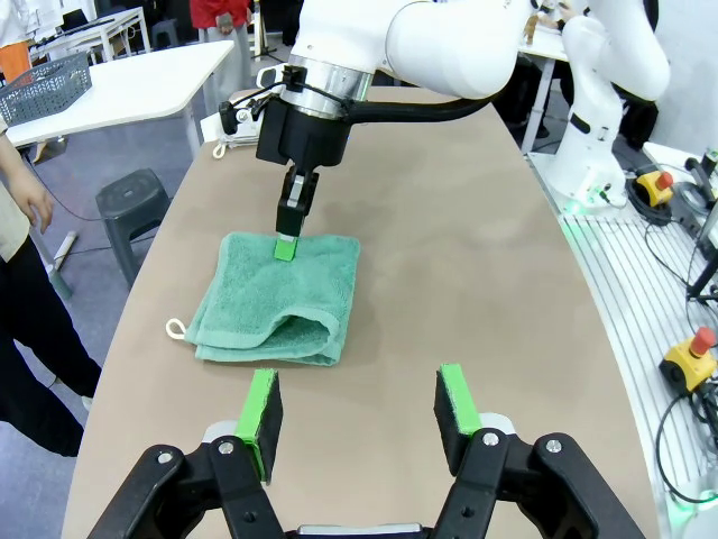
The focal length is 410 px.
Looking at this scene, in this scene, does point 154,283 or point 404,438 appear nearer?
point 404,438

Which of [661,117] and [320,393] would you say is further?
[661,117]

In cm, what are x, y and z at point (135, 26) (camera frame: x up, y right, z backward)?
(264.7, -234.9, -326.7)

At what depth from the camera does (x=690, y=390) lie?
47.8cm

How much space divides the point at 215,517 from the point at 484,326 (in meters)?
0.342

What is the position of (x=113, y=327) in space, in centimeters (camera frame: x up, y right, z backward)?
(-21.3, -103.0, -150.4)

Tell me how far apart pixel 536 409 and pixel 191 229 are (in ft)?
1.632

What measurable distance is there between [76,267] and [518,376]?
2083 millimetres

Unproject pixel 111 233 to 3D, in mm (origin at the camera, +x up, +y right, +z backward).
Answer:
(165, -924, -1336)

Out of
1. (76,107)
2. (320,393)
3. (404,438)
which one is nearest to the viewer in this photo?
(404,438)

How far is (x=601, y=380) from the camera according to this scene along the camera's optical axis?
0.394 metres

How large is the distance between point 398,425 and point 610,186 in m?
0.769

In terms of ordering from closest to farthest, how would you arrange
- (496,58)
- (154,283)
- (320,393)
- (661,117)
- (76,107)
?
(496,58)
(320,393)
(154,283)
(76,107)
(661,117)

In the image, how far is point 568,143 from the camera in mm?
773

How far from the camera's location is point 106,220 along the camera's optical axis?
1.306 metres

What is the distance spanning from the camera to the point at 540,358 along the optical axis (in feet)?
1.362

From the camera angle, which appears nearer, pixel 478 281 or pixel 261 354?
pixel 261 354

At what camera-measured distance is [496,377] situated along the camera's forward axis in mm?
402

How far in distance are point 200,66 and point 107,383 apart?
3.363 feet

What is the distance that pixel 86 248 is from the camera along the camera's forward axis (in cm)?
182.2

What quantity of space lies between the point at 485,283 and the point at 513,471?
16.37 inches

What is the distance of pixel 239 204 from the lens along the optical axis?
583 millimetres

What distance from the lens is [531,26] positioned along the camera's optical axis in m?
1.486
